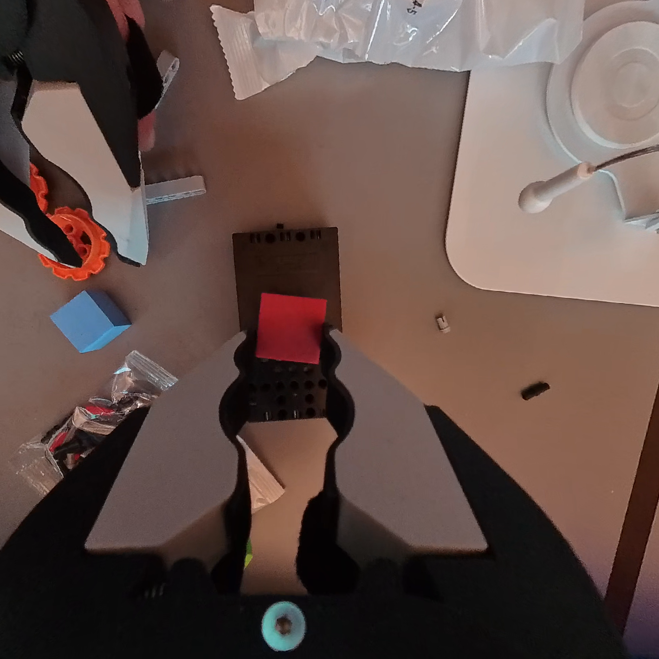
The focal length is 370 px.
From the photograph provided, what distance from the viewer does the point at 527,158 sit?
0.241 metres

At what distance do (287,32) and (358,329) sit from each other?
0.511 ft

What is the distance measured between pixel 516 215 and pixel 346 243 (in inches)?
3.98

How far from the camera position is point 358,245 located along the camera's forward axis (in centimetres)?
23.4

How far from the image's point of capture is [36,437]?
0.212m

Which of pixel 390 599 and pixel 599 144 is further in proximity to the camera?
pixel 599 144

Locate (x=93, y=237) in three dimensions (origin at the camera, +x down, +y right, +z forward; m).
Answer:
(-0.051, -0.133, 0.201)

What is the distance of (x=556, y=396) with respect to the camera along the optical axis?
0.255 metres

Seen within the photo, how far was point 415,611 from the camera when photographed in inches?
1.92

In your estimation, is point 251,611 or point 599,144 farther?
point 599,144

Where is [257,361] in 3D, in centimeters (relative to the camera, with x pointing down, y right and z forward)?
(1.9, -4.2, 20.5)

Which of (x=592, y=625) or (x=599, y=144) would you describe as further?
(x=599, y=144)

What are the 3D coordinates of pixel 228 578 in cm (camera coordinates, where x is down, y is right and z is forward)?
(16.7, -6.8, 22.9)

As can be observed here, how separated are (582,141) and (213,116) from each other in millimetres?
208

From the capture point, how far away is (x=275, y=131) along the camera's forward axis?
8.84 inches

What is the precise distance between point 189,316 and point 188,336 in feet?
0.041

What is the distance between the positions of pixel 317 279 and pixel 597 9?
8.31 inches

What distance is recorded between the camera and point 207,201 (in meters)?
0.221

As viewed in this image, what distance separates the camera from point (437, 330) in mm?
243

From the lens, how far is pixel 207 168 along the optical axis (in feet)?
0.722

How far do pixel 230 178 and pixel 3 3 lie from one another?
0.134m
